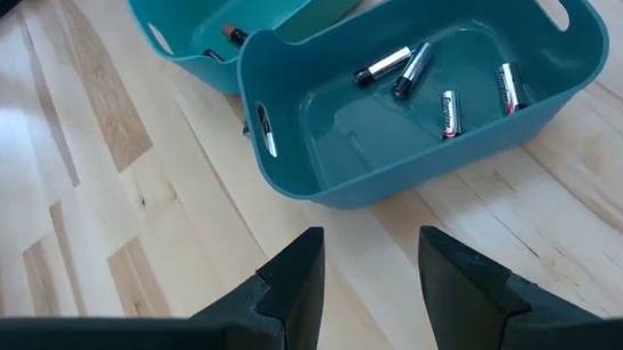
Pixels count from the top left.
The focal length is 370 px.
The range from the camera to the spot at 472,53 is 29 centimeters.
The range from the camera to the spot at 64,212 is 39 centimeters.
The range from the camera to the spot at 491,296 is 6 centimeters.
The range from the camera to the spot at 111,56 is 46 centimeters.
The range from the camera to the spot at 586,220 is 22 centimeters.
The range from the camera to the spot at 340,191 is 21 centimeters.
